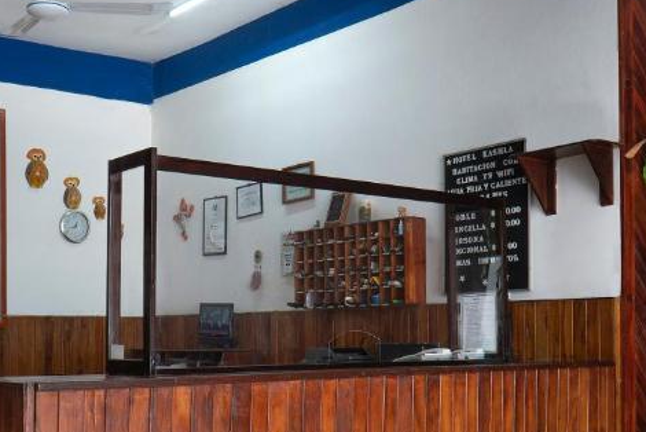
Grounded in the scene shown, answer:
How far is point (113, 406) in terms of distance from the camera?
2.59 metres

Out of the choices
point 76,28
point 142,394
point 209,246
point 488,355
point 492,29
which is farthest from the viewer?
point 76,28

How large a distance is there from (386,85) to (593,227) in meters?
1.68

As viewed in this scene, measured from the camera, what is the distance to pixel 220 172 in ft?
10.7

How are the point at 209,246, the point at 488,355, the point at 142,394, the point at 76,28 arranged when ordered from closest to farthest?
the point at 142,394
the point at 209,246
the point at 488,355
the point at 76,28

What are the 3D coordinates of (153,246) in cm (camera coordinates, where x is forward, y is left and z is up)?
(293, 56, -10)

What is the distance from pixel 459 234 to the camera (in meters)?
4.60

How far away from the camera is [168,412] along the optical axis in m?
2.73

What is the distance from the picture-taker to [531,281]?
15.9 ft

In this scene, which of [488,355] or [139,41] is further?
[139,41]

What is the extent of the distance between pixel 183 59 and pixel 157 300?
4.68 m

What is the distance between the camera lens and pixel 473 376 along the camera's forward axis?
3700 millimetres

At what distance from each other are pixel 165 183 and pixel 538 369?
1.90 m

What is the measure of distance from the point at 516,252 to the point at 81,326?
3573 mm

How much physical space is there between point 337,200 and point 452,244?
2.95 ft

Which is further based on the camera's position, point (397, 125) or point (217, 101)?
point (217, 101)

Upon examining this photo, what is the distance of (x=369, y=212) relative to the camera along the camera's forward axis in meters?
4.22

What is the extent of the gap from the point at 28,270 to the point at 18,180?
2.20 feet

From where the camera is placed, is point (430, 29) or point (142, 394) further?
point (430, 29)

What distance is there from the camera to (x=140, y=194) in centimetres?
305

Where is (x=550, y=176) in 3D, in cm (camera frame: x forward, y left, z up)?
(477, -115, 19)

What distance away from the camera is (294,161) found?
6.32 meters

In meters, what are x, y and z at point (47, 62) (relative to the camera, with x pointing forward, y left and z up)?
(6.98, 2.13, 1.18)
